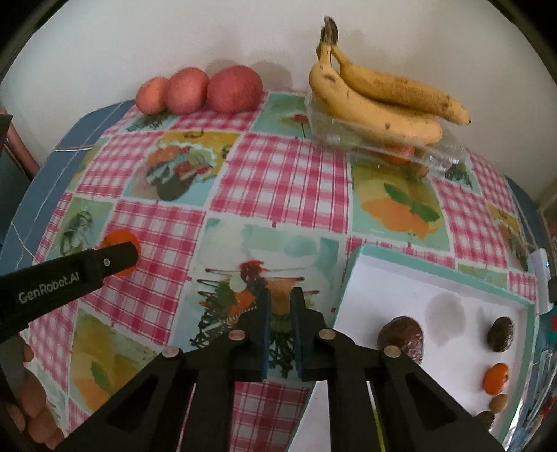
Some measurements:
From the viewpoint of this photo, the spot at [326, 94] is 6.3 inches away.
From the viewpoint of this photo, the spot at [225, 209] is 7.2 inches away.
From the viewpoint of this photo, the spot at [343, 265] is 6.4 inches away.
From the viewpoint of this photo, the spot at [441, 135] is 6.8 inches away.
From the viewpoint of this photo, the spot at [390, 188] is 7.8 inches away.
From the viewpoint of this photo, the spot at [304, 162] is 8.3 inches away.
